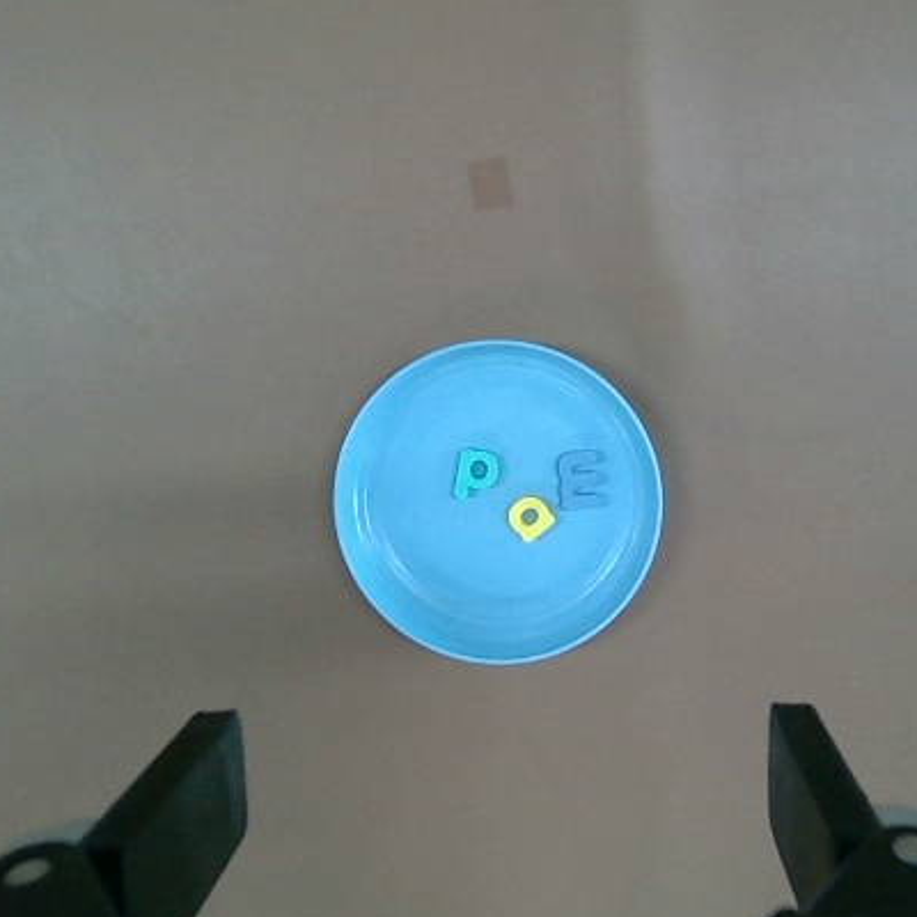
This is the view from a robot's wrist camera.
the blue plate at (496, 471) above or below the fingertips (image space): above
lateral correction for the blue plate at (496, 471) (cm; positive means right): -3.4
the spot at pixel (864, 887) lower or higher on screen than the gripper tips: lower
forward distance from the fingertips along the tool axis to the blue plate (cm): 38.2
